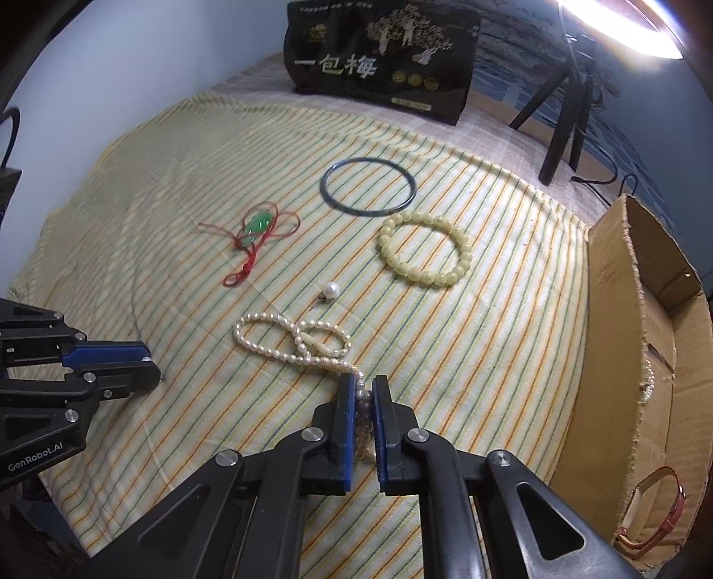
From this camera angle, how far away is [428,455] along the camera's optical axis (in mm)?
69

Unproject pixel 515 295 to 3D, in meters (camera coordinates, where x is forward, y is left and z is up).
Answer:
(0.154, -0.100, 0.009)

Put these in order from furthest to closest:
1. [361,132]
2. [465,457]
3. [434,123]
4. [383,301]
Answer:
[434,123] → [361,132] → [383,301] → [465,457]

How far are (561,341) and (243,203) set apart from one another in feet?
0.789

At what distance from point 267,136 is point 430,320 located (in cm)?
23.0

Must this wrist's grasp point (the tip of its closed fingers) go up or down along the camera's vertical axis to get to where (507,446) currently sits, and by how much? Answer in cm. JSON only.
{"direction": "down", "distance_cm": 3.5}

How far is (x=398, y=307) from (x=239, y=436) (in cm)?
10.7

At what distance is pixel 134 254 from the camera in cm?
16.0

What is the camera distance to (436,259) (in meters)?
0.163

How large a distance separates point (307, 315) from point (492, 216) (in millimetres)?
153

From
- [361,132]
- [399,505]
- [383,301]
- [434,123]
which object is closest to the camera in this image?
[399,505]

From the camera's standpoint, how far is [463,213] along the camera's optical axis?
0.182 meters

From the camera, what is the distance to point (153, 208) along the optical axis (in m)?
0.179

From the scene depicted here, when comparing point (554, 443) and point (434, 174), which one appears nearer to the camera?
point (554, 443)

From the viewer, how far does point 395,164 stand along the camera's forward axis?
203 mm

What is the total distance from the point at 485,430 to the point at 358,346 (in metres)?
0.079

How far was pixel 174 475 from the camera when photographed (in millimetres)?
103

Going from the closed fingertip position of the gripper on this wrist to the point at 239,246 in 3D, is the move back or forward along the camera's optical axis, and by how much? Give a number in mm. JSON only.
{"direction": "forward", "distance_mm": 34}

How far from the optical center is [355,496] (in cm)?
10.6

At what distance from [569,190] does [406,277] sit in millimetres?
253

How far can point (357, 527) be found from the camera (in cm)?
9.9

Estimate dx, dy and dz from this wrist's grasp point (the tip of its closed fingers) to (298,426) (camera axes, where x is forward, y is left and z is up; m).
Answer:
(-0.009, 0.030, -0.019)

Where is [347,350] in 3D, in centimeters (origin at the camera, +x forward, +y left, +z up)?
(13.6, 0.6, -2.1)

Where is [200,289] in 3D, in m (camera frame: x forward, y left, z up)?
(0.150, 0.098, 0.013)

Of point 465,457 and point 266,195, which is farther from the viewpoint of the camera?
point 266,195

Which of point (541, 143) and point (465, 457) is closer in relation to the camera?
point (465, 457)

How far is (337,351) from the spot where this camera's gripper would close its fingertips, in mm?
20
